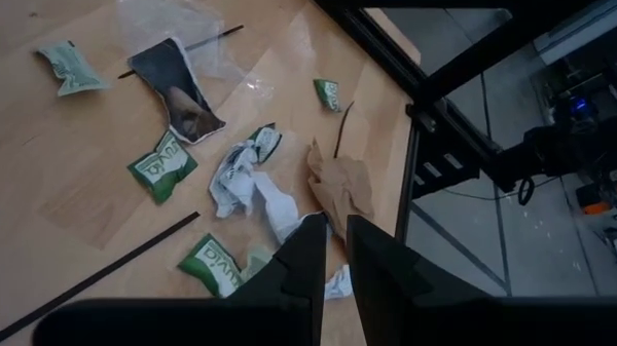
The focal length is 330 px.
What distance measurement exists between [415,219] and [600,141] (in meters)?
1.293

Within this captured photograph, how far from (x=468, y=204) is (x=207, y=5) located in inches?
89.26

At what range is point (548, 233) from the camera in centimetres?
299.1

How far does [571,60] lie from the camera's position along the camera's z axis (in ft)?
15.154

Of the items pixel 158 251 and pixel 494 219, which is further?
pixel 494 219

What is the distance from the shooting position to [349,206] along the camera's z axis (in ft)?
1.136

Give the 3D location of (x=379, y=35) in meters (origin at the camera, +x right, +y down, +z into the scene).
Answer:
(0.120, -0.232, 0.560)

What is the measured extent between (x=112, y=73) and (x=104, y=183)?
9.6cm

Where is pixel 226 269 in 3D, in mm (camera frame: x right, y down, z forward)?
(-60, 71, 244)

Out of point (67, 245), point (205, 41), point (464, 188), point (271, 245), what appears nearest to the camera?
point (67, 245)

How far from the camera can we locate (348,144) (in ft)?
1.375

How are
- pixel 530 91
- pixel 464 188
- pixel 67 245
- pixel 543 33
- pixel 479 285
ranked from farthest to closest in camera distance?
1. pixel 530 91
2. pixel 464 188
3. pixel 479 285
4. pixel 543 33
5. pixel 67 245

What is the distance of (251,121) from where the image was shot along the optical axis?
1.093 feet

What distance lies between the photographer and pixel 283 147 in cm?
34.6

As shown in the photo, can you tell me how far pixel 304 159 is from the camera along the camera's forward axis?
0.359 m

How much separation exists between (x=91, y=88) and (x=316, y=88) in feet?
0.841

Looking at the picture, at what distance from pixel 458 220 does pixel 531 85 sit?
3.388 m

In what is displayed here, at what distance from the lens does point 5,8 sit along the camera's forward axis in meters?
0.235

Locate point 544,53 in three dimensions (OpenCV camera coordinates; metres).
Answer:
(3.368, -1.702, 4.707)

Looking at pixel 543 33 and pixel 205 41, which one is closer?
pixel 205 41

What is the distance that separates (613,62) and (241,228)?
223.32 inches

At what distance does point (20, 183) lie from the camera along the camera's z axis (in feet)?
0.648

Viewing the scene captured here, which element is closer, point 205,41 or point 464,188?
point 205,41
